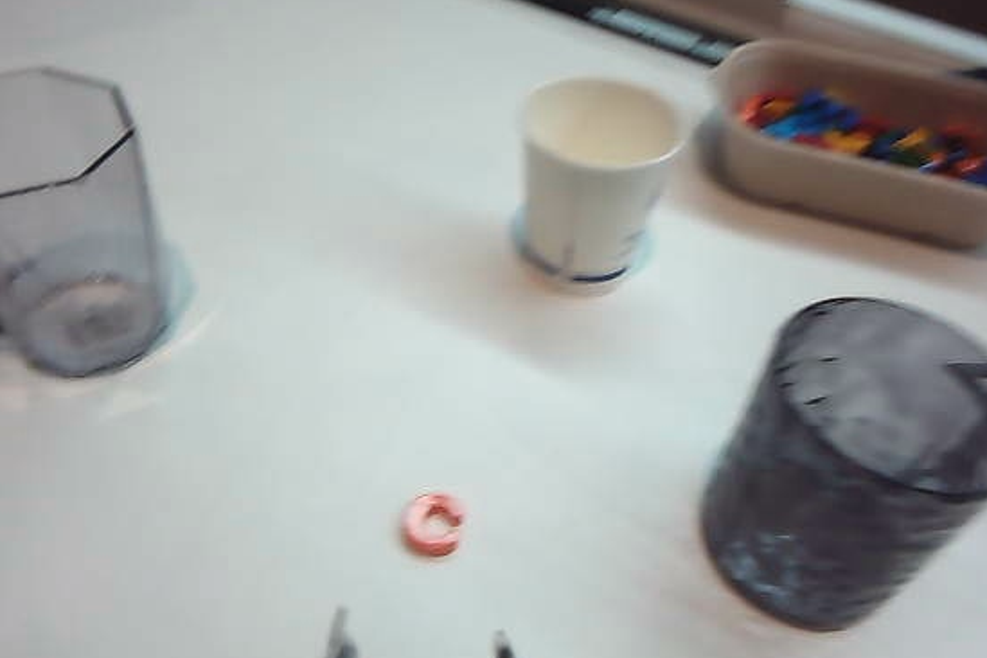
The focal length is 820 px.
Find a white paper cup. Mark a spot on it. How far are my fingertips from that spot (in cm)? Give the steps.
Where the fingertips would meet: pixel (421, 655), depth ~ 9.6 cm
White paper cup: pixel (601, 137), depth ~ 39.5 cm
Forward = object depth - fingertip depth = 39.5 - 9.6 = 29.9 cm
Right of the fingertips ~ 5.9 cm
Down from the fingertips ~ -13.4 cm
Total distance = sqrt(forward**2 + right**2 + down**2) = sqrt(29.9**2 + 5.9**2 + (-13.4)**2) = 33.3 cm
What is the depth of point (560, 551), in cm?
30.6
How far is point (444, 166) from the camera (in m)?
0.461
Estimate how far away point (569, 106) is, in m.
0.383
